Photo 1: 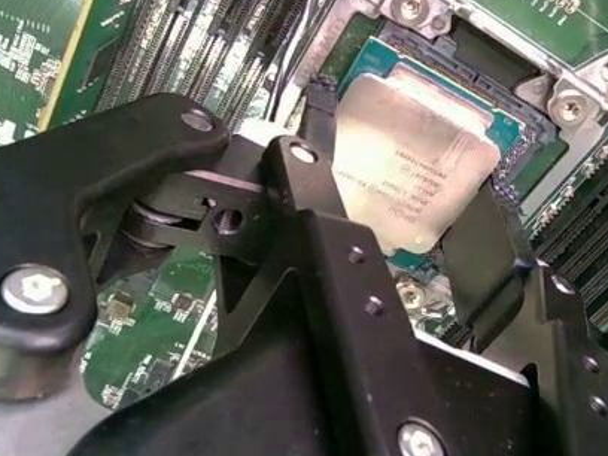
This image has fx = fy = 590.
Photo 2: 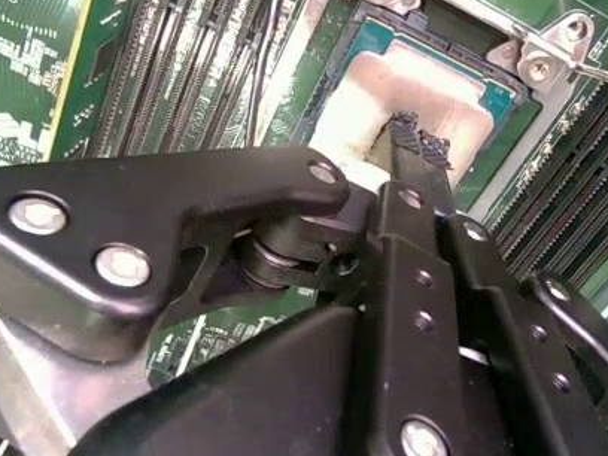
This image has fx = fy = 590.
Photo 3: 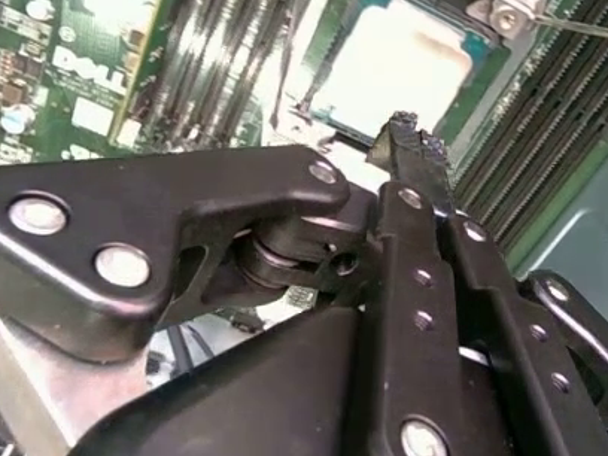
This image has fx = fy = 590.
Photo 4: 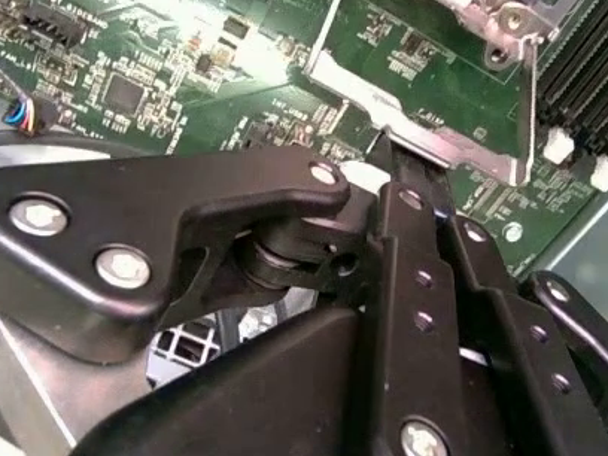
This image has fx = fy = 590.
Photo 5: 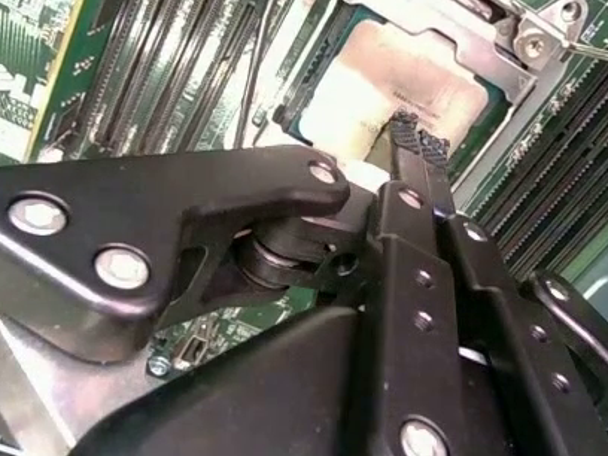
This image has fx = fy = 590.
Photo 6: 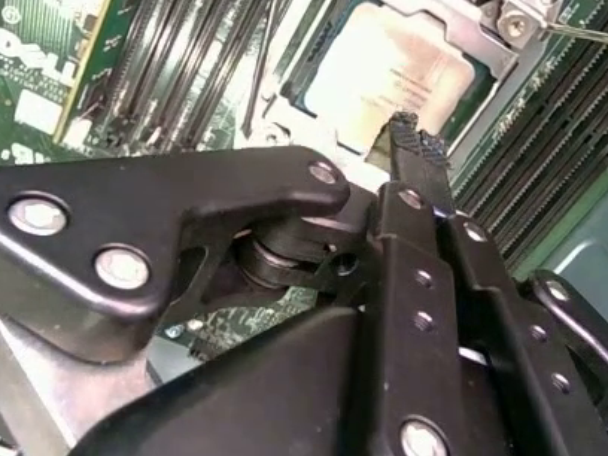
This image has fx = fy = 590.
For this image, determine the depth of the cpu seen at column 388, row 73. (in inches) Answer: Roughly 7.0 inches from the viewpoint.
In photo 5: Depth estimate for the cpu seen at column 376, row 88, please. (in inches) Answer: Maybe 6.3 inches.
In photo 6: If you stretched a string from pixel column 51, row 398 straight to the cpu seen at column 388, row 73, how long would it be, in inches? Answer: I get 5.5 inches.
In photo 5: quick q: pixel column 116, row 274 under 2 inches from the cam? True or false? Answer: false
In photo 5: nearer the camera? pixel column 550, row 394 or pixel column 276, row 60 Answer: Pixel column 550, row 394 sits closer.
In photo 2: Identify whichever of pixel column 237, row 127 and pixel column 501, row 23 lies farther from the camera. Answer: I'd go with pixel column 237, row 127.
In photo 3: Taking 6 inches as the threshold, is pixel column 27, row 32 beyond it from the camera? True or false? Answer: true
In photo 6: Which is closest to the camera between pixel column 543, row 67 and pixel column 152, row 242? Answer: The nearer one is pixel column 152, row 242.
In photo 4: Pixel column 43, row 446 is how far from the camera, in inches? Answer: 2.7 inches, roughly.
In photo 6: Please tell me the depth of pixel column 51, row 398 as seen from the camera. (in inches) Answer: 2.7 inches.
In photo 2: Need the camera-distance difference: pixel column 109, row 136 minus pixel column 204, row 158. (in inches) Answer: It's 2.8 inches deeper.
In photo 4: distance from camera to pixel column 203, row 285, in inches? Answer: 4.0 inches.
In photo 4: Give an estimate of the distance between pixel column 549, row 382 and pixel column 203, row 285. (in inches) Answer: 2.2 inches or so.
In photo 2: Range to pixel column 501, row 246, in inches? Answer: Roughly 7.3 inches from the viewpoint.
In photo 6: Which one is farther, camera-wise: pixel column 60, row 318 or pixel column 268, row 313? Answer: Pixel column 268, row 313 is further away.
